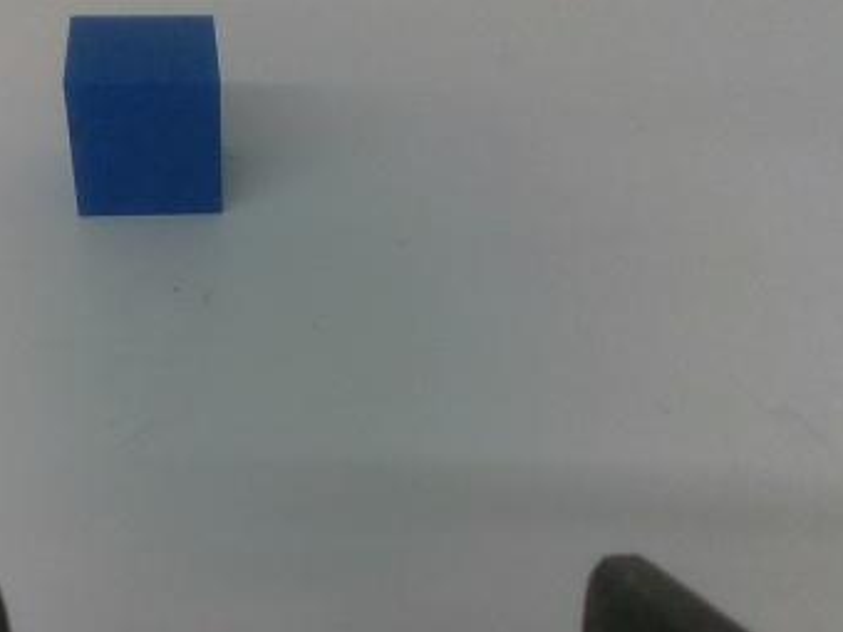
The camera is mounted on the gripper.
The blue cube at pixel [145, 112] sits thirty-seven centimetres from the camera.
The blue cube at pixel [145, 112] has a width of five centimetres.
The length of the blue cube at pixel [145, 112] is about seven centimetres.
